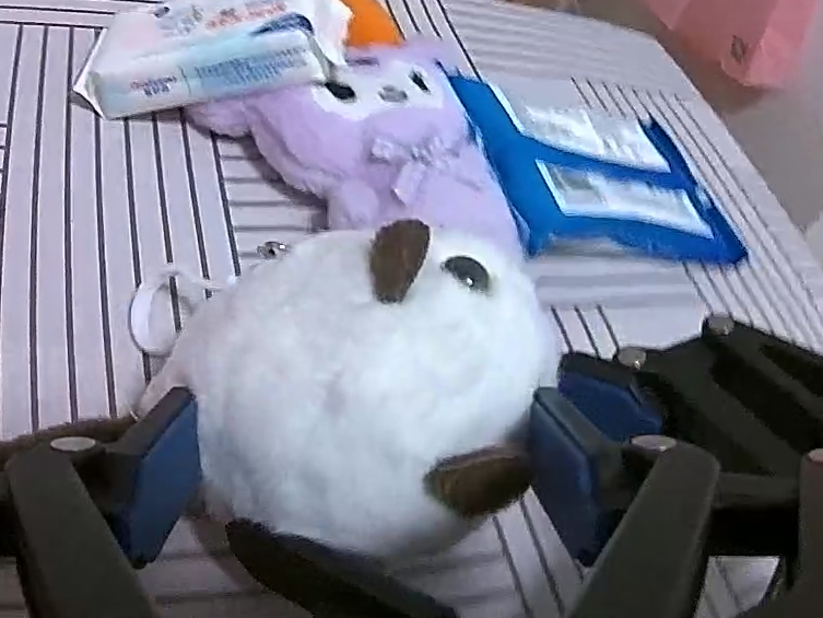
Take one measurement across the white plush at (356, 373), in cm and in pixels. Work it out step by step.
True span ≈ 6.4 cm
Opposite edges: (269, 528), (438, 231)
Span in pixels = √((438 − 269)² + (528 − 231)²) = 342 px
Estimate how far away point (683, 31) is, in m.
0.97
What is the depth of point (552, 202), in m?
0.26
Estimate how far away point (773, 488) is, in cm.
9.2
